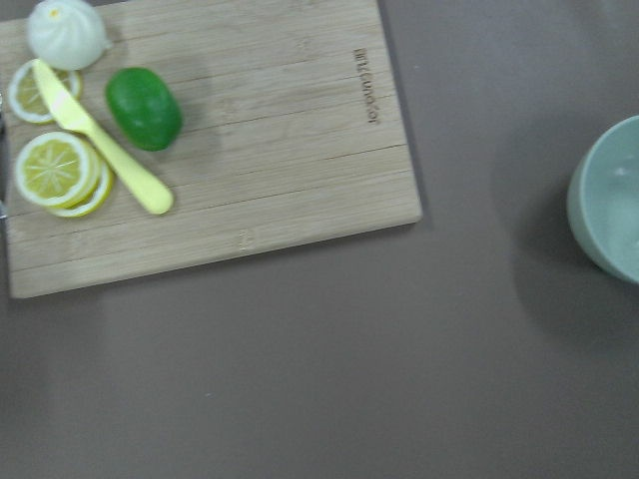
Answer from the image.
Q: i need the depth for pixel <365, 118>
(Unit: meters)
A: Approximately 0.391m
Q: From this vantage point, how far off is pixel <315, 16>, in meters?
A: Approximately 0.406m
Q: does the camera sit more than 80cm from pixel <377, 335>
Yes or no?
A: No
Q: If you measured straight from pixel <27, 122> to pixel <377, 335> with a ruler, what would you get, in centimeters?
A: Approximately 33.9cm
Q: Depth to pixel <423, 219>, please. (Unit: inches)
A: Approximately 15.5in
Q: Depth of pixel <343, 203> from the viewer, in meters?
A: Approximately 0.379m
